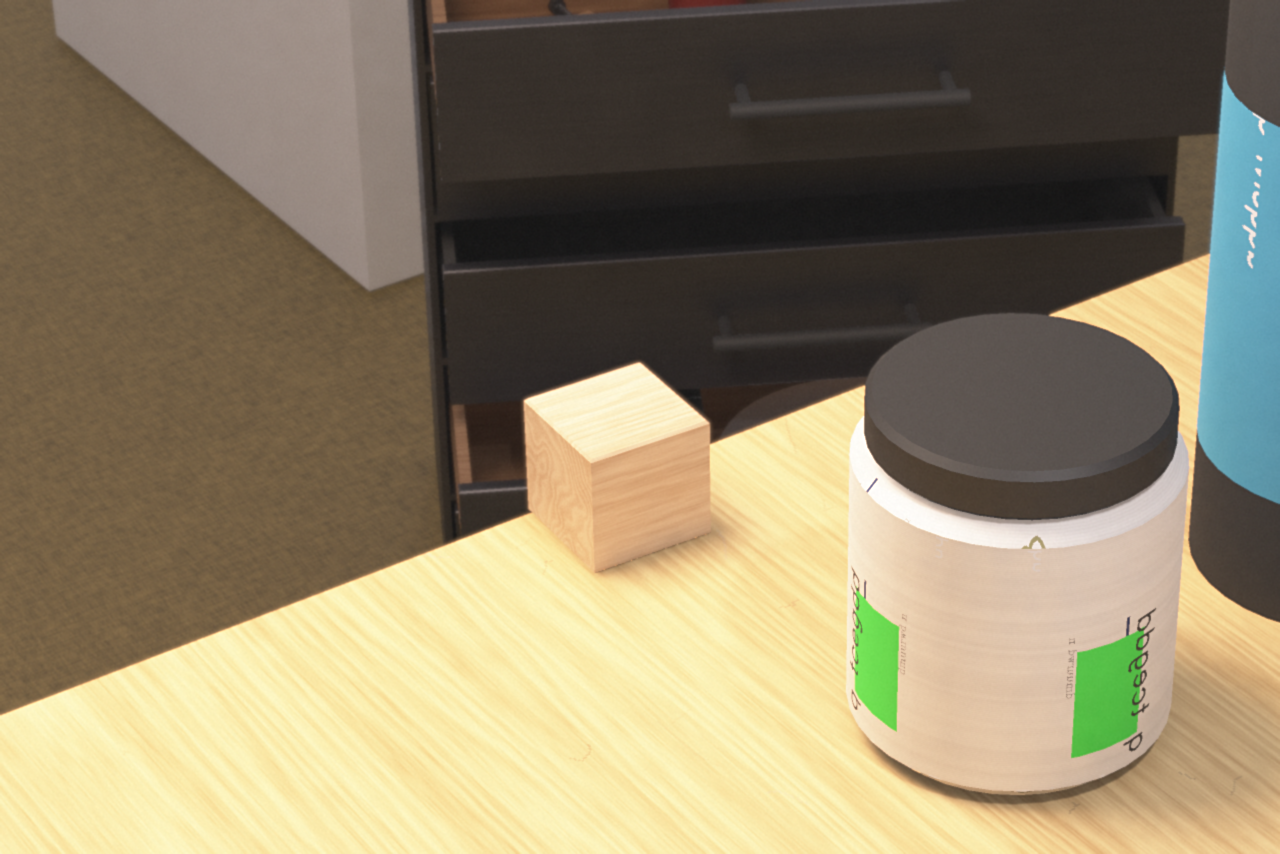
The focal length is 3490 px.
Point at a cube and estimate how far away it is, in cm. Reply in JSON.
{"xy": [618, 466], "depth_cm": 101.4}
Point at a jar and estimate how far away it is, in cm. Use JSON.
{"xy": [1015, 552], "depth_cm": 88.9}
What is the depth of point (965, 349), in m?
0.932
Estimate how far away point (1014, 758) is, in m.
0.924
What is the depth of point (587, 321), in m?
2.369
